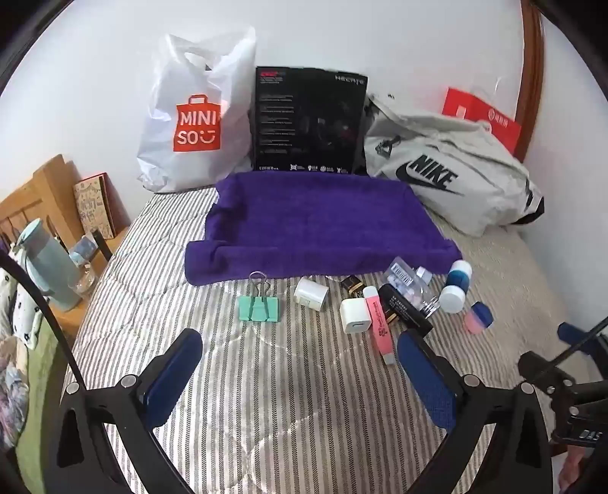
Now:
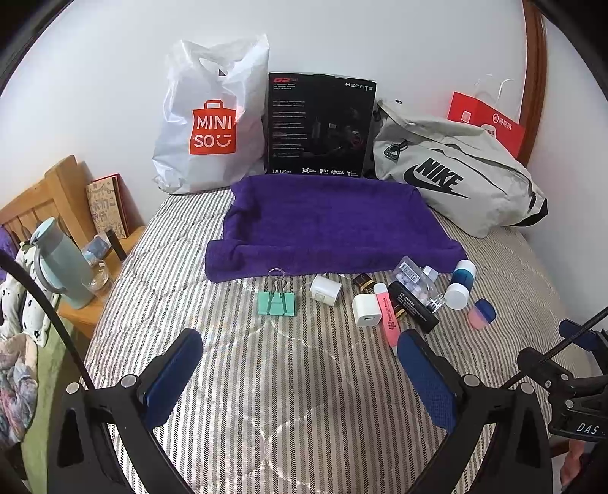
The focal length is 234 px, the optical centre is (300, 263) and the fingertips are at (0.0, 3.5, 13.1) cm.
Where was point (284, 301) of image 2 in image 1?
[267, 306]
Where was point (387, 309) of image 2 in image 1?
[377, 314]
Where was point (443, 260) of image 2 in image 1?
[438, 260]
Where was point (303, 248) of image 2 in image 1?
[289, 249]
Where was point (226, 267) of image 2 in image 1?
[206, 269]
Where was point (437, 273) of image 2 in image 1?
[431, 274]
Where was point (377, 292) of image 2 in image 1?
[366, 295]
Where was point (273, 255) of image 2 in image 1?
[257, 256]
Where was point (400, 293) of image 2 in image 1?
[391, 297]
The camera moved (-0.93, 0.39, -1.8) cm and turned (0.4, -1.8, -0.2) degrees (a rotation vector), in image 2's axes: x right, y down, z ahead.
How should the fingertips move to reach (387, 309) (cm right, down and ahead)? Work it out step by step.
In image 1: (377, 314)
Lens distortion: small
Corrected for the turn = (377, 314) rotated by (-0.4, 1.8, 0.2) degrees = (385, 317)
Disparity in y = 317 - 309 = 8 px, too small to triangulate
Estimated depth ≈ 24.3 cm
Right of the camera ≈ 9.6 cm
Down from the camera ≈ 5.1 cm
From the fingertips = (right, down, depth) - fingertips = (9.6, 5.1, 24.3) - (0.0, 3.5, 13.1) = (9.6, 1.6, 11.2) cm
Would the fingertips close on that exact spot? no
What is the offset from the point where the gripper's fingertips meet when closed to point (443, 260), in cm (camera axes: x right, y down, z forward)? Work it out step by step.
In image 1: (438, 260)
Lens distortion: too large to triangulate
Estimated depth ≈ 29.2 cm
Right of the camera ≈ 20.7 cm
Down from the camera ≈ -0.5 cm
From the fingertips = (right, down, depth) - fingertips = (20.7, -0.5, 29.2) - (0.0, 3.5, 13.1) = (20.7, -4.0, 16.1) cm
Would the fingertips close on that exact spot? no
